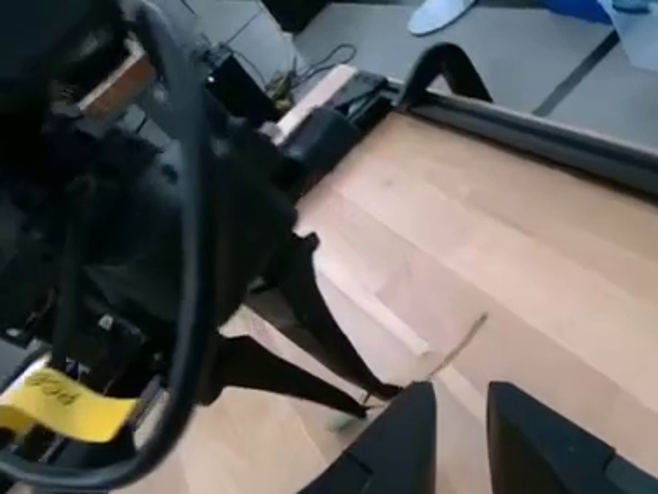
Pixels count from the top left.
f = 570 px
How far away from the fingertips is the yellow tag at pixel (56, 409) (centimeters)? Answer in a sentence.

The Euclidean distance from the gripper fingertips to the yellow tag at pixel (56, 409) is 9.1 cm.

